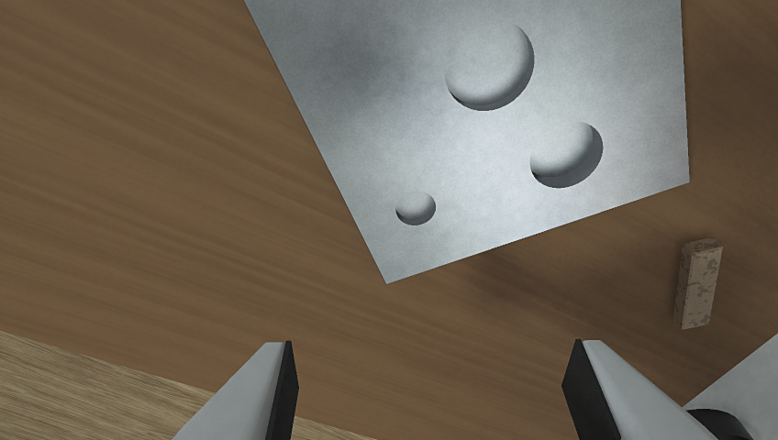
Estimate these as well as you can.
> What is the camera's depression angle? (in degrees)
57
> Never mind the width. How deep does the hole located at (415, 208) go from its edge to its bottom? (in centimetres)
0.5
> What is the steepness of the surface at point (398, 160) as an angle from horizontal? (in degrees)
0
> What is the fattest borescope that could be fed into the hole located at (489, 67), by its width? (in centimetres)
3.2
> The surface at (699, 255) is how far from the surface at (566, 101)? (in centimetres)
11.4
